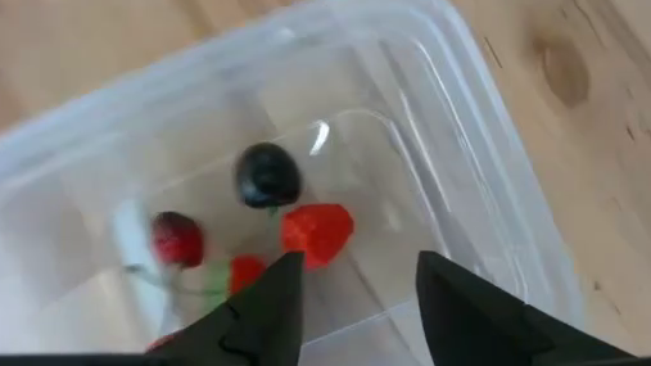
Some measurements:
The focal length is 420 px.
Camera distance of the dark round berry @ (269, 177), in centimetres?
15.4 cm.
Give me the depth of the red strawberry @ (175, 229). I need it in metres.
0.160 m or so.
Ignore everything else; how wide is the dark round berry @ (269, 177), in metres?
The dark round berry @ (269, 177): about 0.024 m.
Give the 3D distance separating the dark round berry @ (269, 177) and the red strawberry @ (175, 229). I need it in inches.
About 1.7 in.
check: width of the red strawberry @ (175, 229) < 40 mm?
Yes
